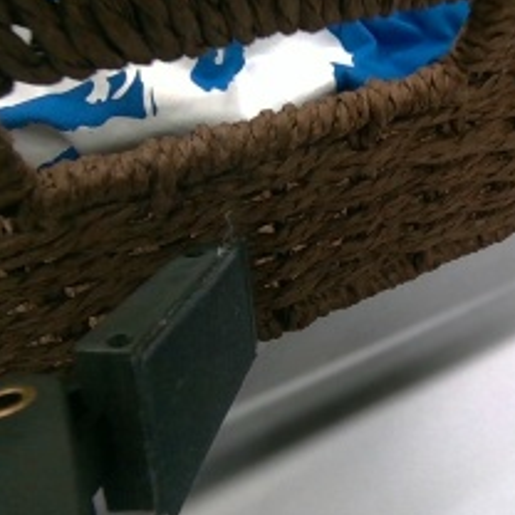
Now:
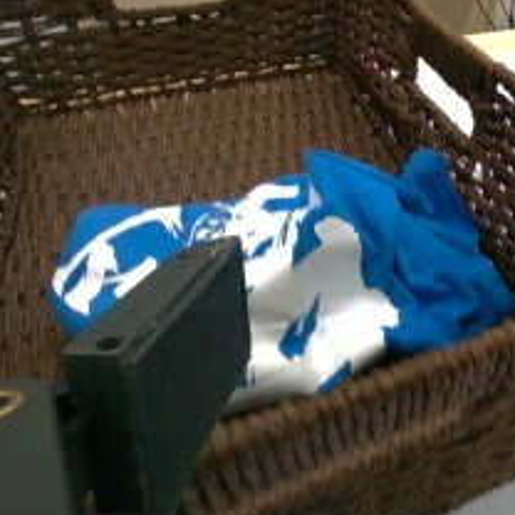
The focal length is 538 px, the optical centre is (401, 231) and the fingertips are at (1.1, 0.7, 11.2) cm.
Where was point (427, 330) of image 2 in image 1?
[387, 71]
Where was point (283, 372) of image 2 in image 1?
[200, 106]
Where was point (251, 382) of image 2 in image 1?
[154, 113]
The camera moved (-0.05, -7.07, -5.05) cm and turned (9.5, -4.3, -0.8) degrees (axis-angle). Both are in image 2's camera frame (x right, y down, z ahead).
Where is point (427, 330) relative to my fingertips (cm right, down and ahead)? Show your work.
In image 1: (387, 71)
Lens distortion: small
Corrected for the turn = (387, 71) rotated by (-9.5, 4.3, 0.8) degrees = (429, 164)
Parallax in y = 164 − 330 = -166 px
Pixels from centre = 164 − 231 = -67 px
Depth = (focal length × move down − pixels from centre × move ahead) / parallax = (538 × (-7.07) − (-67) × (-5.05)) / (-166) = (-3803.66 − 338.35) / (-166) = -4142.01 / (-166) = 25.0 cm
Right of the camera = (x − centre x) × depth / focal length = (427 − 401) × 25.0 / 538 = 1.2 cm
Down from the camera = (y − centre y) × depth / focal length = (330 − 231) × 25.0 / 538 = 4.6 cm
Offset = (right, down, depth) − fingertips = (1.2, 4.6, 25.0) − (1.1, 0.7, 11.2) = (0.1, 3.9, 13.8) cm
Between the fingers? no
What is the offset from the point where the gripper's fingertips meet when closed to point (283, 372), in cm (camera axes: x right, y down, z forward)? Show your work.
In image 1: (200, 106)
Lens distortion: small
Corrected for the turn = (200, 106) rotated by (-9.5, 4.3, 0.8) degrees = (250, 197)
Parallax in y = 197 − 372 = -175 px
Pixels from centre = 197 − 231 = -34 px
Depth = (focal length × move down − pixels from centre × move ahead) / parallax = (538 × (-7.07) − (-34) × (-5.05)) / (-175) = (-3803.66 − 171.7) / (-175) = -3975.36 / (-175) = 22.7 cm
Right of the camera = (x − centre x) × depth / focal length = (283 − 401) × 22.7 / 538 = -5.0 cm
Down from the camera = (y − centre y) × depth / focal length = (372 − 231) × 22.7 / 538 = 5.9 cm
Offset = (right, down, depth) − fingertips = (-5.0, 5.9, 22.7) − (1.1, 0.7, 11.2) = (-6.1, 5.2, 11.5) cm
Between the fingers? no
